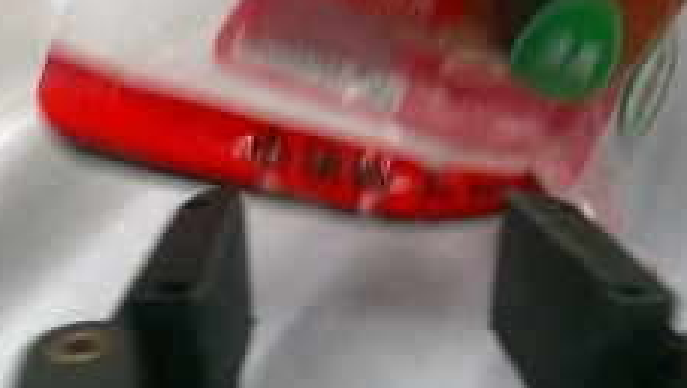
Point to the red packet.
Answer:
[401, 62]

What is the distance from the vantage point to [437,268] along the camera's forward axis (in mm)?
143

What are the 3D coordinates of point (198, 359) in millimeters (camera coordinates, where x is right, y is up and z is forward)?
(-17, -20, 77)

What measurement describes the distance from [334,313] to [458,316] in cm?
2.6

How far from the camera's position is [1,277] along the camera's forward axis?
0.440 feet

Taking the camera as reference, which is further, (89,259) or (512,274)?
(89,259)

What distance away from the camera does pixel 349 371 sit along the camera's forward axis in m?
0.128

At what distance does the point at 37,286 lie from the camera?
13.3cm

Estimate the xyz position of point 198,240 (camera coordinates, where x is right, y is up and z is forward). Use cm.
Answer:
(-2.0, -0.7, 9.0)

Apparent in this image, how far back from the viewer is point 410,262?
14.3cm

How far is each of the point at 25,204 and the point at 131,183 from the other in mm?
23

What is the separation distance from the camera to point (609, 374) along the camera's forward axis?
0.076 meters

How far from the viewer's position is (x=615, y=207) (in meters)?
0.155

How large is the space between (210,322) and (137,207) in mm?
75

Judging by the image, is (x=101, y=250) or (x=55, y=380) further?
(x=101, y=250)

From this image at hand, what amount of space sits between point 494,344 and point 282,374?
44 millimetres

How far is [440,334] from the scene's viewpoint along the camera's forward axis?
134 millimetres

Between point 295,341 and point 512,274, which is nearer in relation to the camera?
point 512,274
